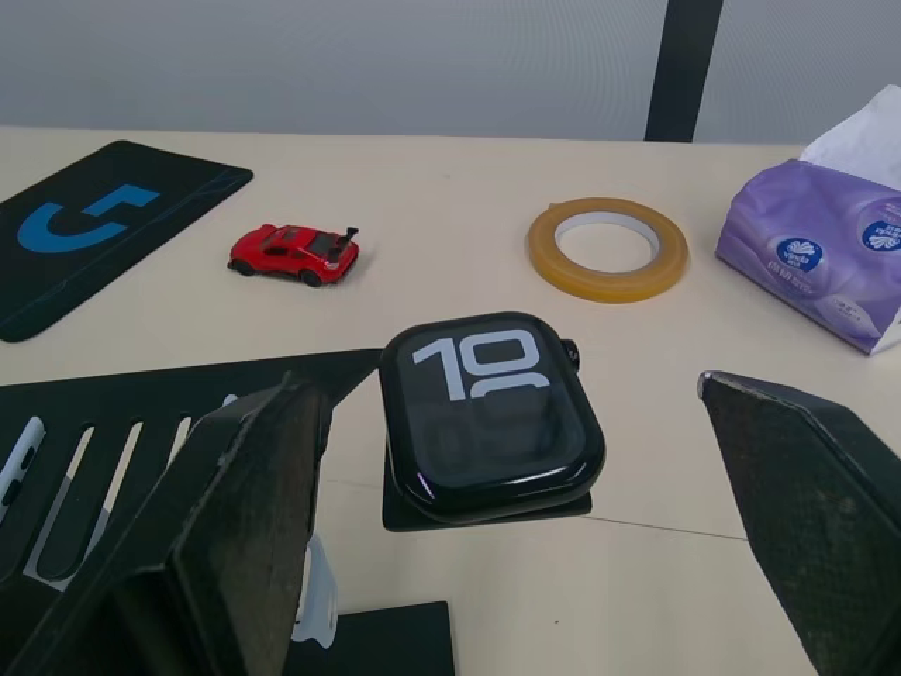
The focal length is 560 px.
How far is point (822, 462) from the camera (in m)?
0.07
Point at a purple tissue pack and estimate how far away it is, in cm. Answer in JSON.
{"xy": [825, 251], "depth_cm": 33.0}
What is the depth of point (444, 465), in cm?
9.0
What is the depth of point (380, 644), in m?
0.23
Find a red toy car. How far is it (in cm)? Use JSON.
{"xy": [296, 251], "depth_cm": 40.4}
